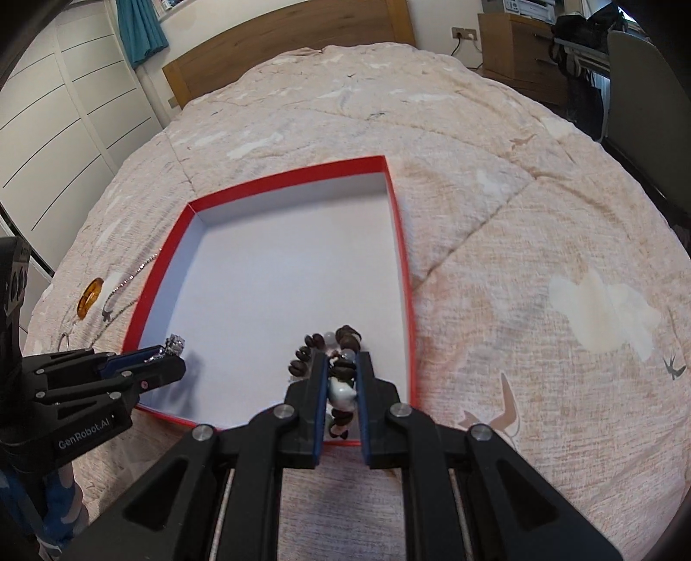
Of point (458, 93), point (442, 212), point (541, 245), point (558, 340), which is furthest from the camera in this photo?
point (458, 93)

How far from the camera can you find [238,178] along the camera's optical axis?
0.33 metres

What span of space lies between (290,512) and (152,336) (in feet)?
0.57

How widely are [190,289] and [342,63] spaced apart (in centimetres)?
105.6

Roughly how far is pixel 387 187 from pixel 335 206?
2.06 inches

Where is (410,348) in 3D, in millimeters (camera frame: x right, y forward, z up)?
(32, 120, -27)

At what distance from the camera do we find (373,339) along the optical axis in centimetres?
15.7

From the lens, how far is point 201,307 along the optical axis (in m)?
0.20

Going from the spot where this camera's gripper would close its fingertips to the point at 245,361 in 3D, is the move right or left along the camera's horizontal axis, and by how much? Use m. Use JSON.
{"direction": "left", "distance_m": 0.066}

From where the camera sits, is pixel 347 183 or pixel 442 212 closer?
pixel 442 212

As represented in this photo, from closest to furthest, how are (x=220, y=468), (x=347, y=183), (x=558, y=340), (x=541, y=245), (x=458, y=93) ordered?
1. (x=220, y=468)
2. (x=558, y=340)
3. (x=541, y=245)
4. (x=347, y=183)
5. (x=458, y=93)

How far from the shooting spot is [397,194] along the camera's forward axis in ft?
0.73

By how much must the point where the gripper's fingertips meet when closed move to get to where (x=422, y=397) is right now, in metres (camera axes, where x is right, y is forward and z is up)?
(0.040, -0.005, -0.018)

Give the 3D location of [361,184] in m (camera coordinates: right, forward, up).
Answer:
(0.017, 0.218, 0.093)

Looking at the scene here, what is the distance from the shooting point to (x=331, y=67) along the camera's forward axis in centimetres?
75.5

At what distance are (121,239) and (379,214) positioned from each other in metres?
0.44

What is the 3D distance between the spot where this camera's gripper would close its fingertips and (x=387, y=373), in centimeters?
2.9

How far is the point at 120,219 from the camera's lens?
41.7 cm

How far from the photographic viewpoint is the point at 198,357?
0.577 ft

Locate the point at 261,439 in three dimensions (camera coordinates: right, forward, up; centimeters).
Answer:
(-2.2, 6.2, -4.0)

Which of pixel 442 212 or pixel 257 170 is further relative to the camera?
pixel 257 170

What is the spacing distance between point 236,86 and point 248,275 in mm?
1309

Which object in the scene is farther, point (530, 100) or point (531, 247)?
point (530, 100)

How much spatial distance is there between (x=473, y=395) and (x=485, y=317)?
4.7cm

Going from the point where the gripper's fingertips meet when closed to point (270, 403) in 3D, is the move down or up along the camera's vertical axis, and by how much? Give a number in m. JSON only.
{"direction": "down", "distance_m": 0.032}

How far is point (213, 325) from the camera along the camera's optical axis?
18.9 centimetres

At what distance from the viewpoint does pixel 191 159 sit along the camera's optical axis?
485mm
